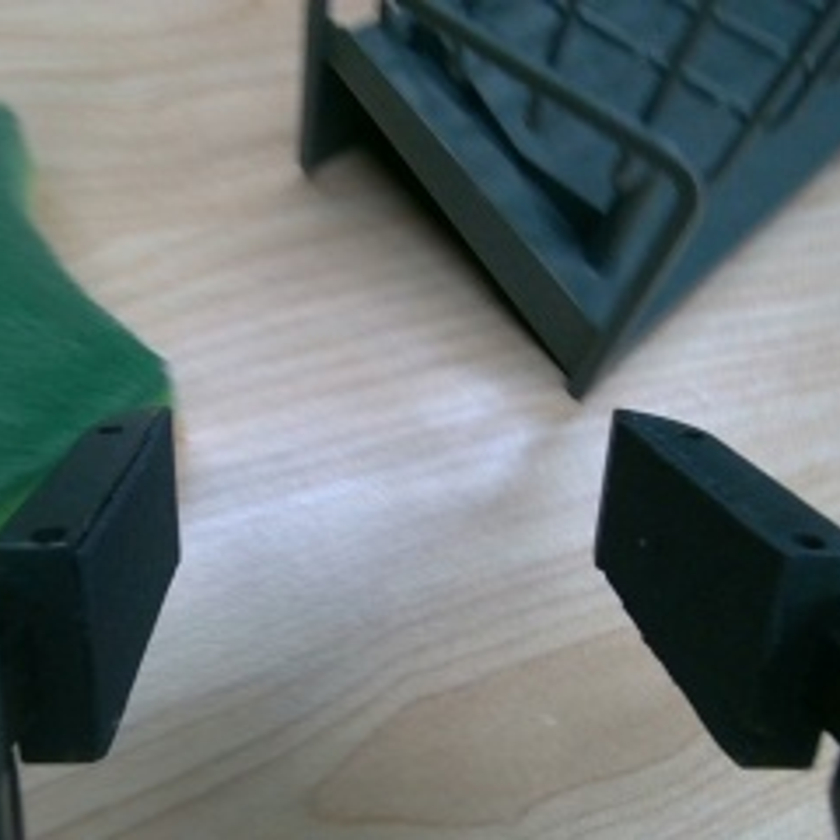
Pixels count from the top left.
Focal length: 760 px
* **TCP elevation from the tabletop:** 0.036 m
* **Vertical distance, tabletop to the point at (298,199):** 0.000 m
